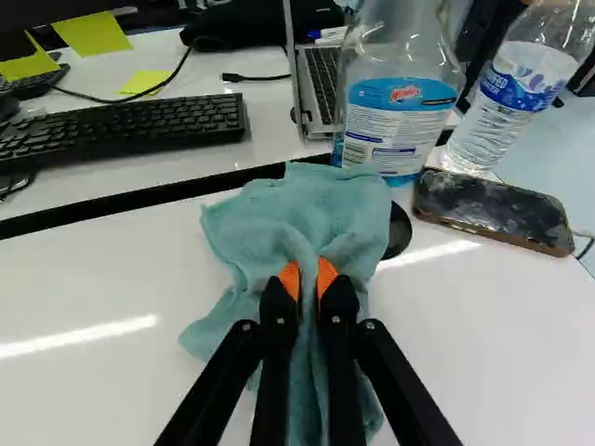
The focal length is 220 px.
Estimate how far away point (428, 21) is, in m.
0.159
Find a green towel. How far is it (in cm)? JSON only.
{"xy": [307, 209], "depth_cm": 17.5}
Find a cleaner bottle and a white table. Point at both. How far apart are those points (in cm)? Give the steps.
Cleaner bottle: at (401, 115), depth ~ 19.9 cm
White table: at (92, 288), depth ~ 21.0 cm
Gap across the image ~ 33.2 cm
Depth gap = 21.0 - 19.9 = 1.1 cm
Distance = sqrt(gap across the image**2 + depth gap**2) = sqrt(33.2**2 + 1.1**2) = 33.2 cm
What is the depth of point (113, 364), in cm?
17.6
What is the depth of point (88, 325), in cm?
19.1
